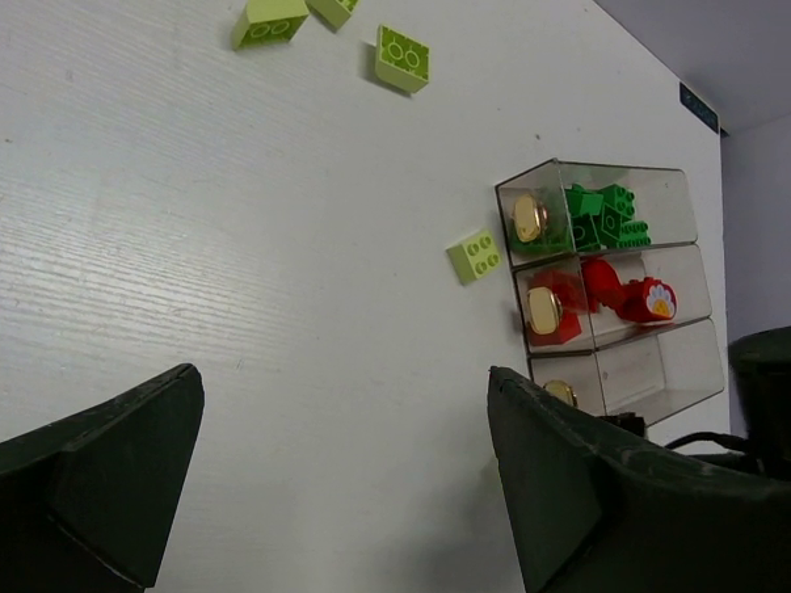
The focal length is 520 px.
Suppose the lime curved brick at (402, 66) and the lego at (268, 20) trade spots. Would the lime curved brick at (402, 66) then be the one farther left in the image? yes
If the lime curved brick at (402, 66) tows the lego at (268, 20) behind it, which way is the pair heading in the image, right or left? right
